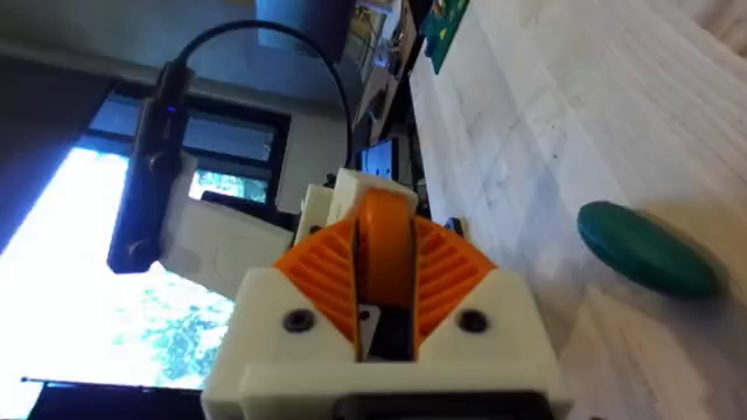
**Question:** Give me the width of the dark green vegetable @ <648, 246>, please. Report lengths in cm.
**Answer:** Roughly 3cm.

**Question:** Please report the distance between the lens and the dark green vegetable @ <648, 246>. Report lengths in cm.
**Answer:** Roughly 22cm.

